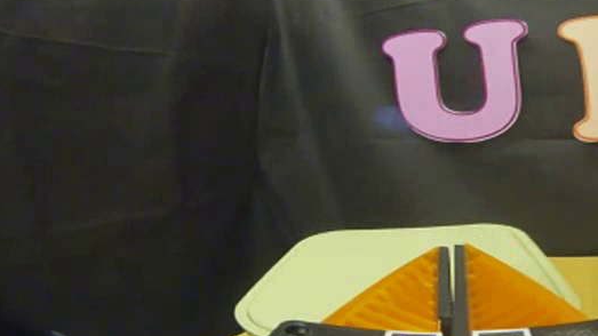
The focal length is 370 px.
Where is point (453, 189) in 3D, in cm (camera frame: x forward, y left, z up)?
(70.5, -31.7, -5.6)

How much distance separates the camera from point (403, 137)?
29.47 inches

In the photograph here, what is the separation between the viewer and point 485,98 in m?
0.605

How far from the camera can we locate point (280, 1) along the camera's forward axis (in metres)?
0.918

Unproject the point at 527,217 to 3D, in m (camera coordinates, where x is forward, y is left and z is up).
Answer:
(0.615, -0.443, -0.132)

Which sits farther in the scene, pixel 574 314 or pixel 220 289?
pixel 220 289

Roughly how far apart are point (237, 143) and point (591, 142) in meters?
0.782

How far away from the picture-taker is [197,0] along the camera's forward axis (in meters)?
0.737

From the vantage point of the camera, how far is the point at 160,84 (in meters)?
0.704

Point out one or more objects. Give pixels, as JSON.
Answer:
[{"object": "bin", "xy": [318, 273]}]

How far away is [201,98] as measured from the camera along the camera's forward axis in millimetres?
789

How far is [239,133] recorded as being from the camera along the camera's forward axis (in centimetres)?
89.1

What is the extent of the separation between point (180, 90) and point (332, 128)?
1.239 ft

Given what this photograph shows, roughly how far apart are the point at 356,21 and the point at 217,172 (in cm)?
51.6

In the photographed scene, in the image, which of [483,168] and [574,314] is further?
[483,168]

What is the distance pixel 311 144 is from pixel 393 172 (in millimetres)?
241

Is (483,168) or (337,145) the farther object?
(337,145)

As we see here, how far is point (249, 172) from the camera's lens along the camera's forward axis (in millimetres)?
933
